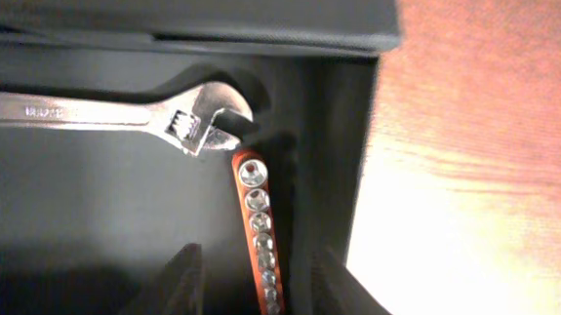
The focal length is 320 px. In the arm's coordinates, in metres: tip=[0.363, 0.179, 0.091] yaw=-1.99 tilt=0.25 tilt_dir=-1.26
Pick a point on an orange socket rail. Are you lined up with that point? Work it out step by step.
Orange socket rail: pixel (246, 159)
Where the gripper would land: (225, 160)
Gap right in the picture ≈ 0.012 m
Gap up in the picture ≈ 0.003 m
Picture right, in the arm's axes = (cos(yaw), sin(yaw)) = (cos(-1.99), sin(-1.99)) = (-0.407, -0.913)
Picture up, in the arm's axes = (-sin(yaw), cos(yaw)) = (0.913, -0.407)
Move = gap right × picture right + gap up × picture up = 0.012 × (-0.407, -0.913) + 0.003 × (0.913, -0.407) = (-0.002, -0.012) m
Goal = tip + move = (0.363, 0.179) + (-0.002, -0.012) = (0.361, 0.167) m
Distance to move = √((-0.002)² + (-0.012)²) = 0.012 m
Lined up (within 0.02 m)? 0.012 < 0.02, so yes
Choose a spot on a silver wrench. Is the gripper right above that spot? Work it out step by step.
Silver wrench: pixel (177, 118)
Where the gripper would land: (225, 160)
Gap right in the picture ≈ -0.026 m
Gap up in the picture ≈ 0.028 m
Picture right, in the arm's axes = (cos(yaw), sin(yaw)) = (cos(-1.99), sin(-1.99)) = (-0.407, -0.913)
Picture up, in the arm's axes = (-sin(yaw), cos(yaw)) = (0.913, -0.407)
Move = gap right × picture right + gap up × picture up = -0.026 × (-0.407, -0.913) + 0.028 × (0.913, -0.407) = (0.036, 0.012) m
Goal = tip + move = (0.363, 0.179) + (0.036, 0.012) = (0.399, 0.191) m
Distance to move = √(0.036² + 0.012²) = 0.038 m
Lined up (within 0.02 m)? 0.038 ≥ 0.02, so no
